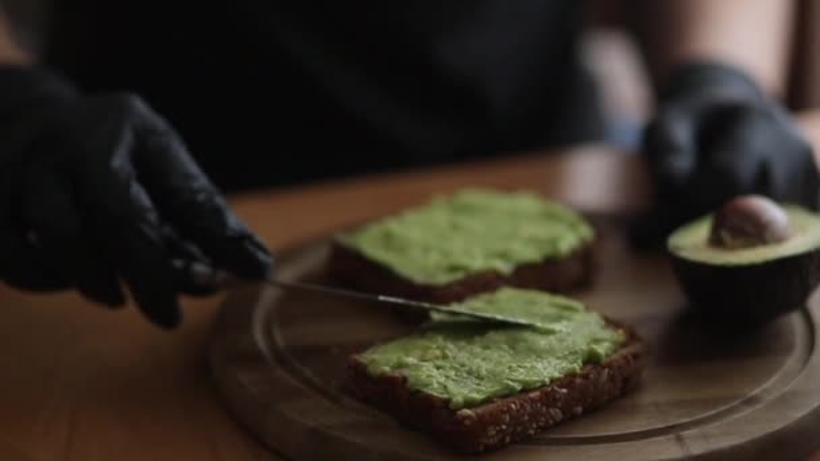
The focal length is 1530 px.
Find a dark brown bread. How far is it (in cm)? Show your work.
Location: (507, 409)
Edge pixels: (359, 398), (639, 379)
Size in the image = √((639 - 359)² + (398 - 379)²) = 281 px
Physical size ≈ 11.0 cm
Depth = focal length · physical size / size in the image = 1530 · 11.0 / 281 = 59.9 cm
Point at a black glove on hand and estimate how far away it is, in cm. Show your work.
Location: (720, 148)
Edge pixels: (649, 165), (799, 132)
Size in the image = √((799 - 649)² + (165 - 132)²) = 154 px
Physical size ≈ 7.8 cm
Depth = focal length · physical size / size in the image = 1530 · 7.8 / 154 = 77.5 cm
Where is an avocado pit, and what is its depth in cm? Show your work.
Location: (750, 223)
Edge pixels: (712, 227), (789, 220)
Size in the image = √((789 - 712)² + (227 - 220)²) = 77 px
Physical size ≈ 3.4 cm
Depth = focal length · physical size / size in the image = 1530 · 3.4 / 77 = 67.6 cm
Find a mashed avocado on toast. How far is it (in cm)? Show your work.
Location: (496, 349)
Edge pixels: (367, 368), (621, 330)
Size in the image = √((621 - 367)² + (368 - 330)²) = 257 px
Physical size ≈ 10.4 cm
Depth = focal length · physical size / size in the image = 1530 · 10.4 / 257 = 61.9 cm
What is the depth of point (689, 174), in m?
0.762
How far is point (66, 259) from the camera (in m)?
0.663
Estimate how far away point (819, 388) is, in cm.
62.2
